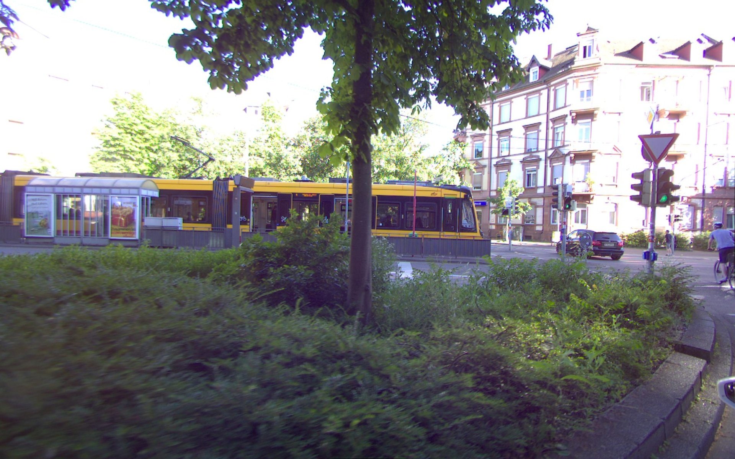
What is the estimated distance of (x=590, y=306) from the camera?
4.96 m

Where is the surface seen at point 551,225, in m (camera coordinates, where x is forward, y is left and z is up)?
(37.15, -17.86, 0.61)

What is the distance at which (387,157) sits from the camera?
3392 centimetres

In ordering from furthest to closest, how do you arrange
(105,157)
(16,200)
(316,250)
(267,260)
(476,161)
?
(476,161)
(105,157)
(16,200)
(316,250)
(267,260)

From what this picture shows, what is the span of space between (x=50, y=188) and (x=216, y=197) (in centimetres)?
687

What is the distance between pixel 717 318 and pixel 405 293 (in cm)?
593

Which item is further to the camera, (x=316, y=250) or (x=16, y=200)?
(x=16, y=200)

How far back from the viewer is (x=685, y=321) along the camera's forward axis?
5536mm

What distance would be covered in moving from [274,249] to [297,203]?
51.9ft

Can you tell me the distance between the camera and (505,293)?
19.8 feet

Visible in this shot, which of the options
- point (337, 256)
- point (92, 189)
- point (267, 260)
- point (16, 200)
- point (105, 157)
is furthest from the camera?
point (105, 157)

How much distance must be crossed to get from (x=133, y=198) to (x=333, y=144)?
1570cm

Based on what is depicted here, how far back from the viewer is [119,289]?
3.48m

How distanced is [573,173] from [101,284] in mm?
39111

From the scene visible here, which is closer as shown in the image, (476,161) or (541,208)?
(541,208)

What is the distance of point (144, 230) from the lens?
652 inches

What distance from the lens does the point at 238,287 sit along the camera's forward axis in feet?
15.4

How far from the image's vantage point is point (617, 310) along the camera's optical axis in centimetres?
501

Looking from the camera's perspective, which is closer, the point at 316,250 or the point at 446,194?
the point at 316,250

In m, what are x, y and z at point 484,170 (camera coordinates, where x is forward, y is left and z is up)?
(43.92, -13.24, 6.91)

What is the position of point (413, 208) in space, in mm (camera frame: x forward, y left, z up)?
(18037, -2058, 1113)

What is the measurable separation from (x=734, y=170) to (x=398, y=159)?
30477mm

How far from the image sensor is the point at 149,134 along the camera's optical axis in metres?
36.2
